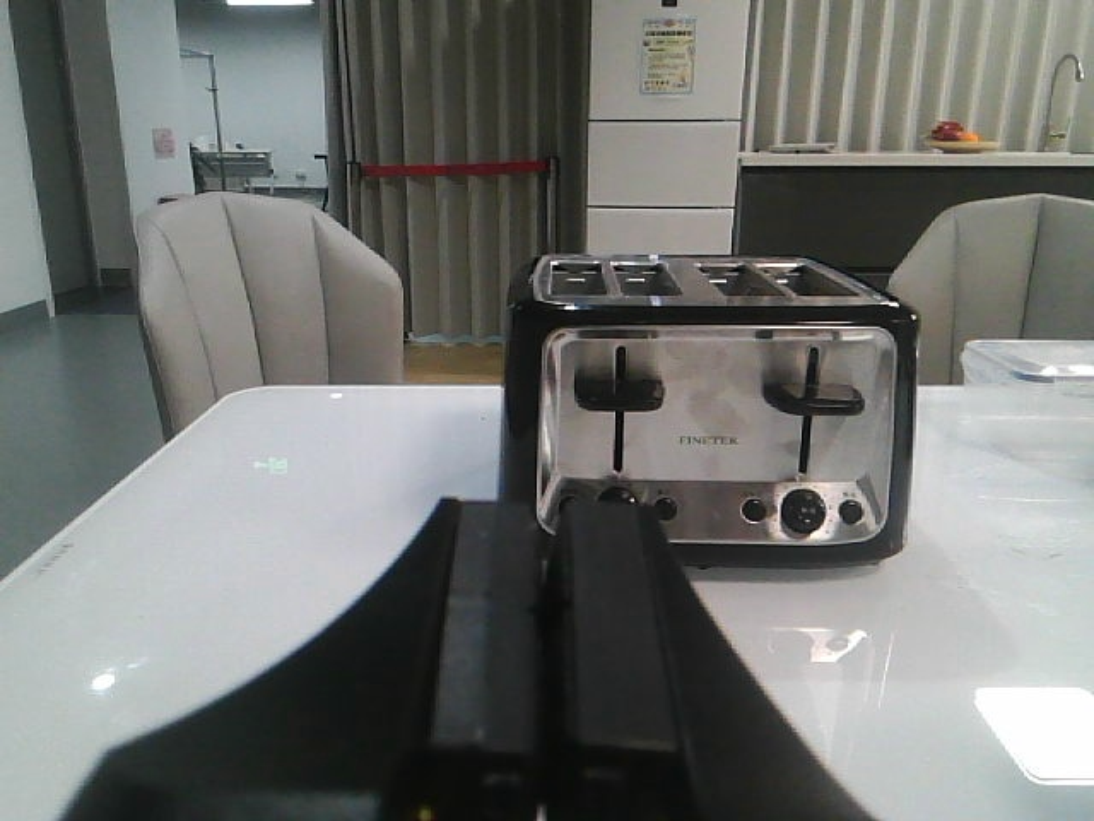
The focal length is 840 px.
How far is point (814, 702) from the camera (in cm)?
42.0
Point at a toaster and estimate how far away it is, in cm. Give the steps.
Location: (730, 394)
Edge pixels: (505, 400), (911, 419)
Size in the image = √((911 - 505)² + (419 - 400)²) = 406 px
Actual size ≈ 24.8 cm
Distance from the camera = focal length · actual size / size in the image = 840 · 24.8 / 406 = 51.3 cm
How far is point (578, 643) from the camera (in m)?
0.084
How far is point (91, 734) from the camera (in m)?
0.398
